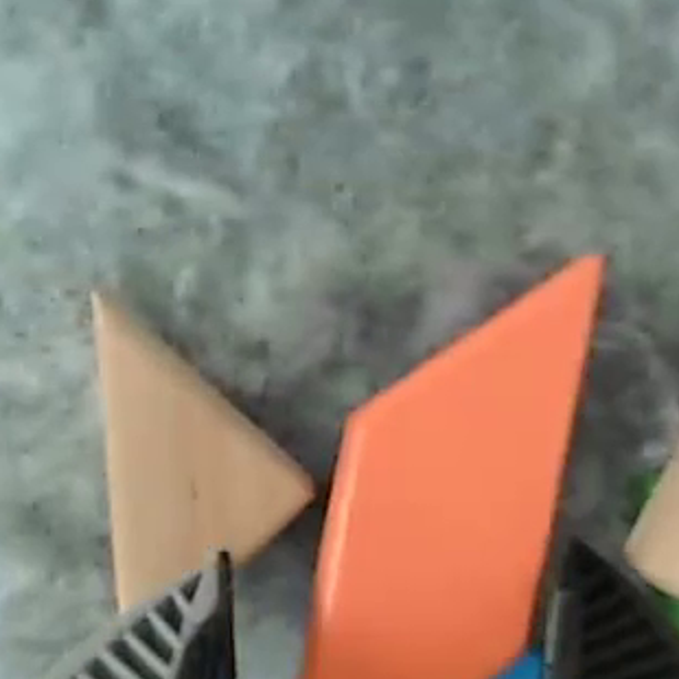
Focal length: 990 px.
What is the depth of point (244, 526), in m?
0.122
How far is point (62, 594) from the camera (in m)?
0.132
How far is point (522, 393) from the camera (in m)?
0.111
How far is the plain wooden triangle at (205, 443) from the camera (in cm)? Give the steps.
Physical span ≈ 2.0 cm
Edges: (105, 452), (271, 438)
Apparent span = √((271 − 105)² + (452 − 438)²) = 167 px
Distance from the camera = focal length × physical span ÷ apparent span = 990 × 2.0 ÷ 167 = 11.9 cm
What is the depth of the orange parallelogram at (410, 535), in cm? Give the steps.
Physical span ≈ 2.6 cm
Edges: (327, 519), (544, 562)
Apparent span = √((544 − 327)² + (562 − 519)²) = 221 px
Distance from the camera = focal length × physical span ÷ apparent span = 990 × 2.6 ÷ 221 = 11.6 cm
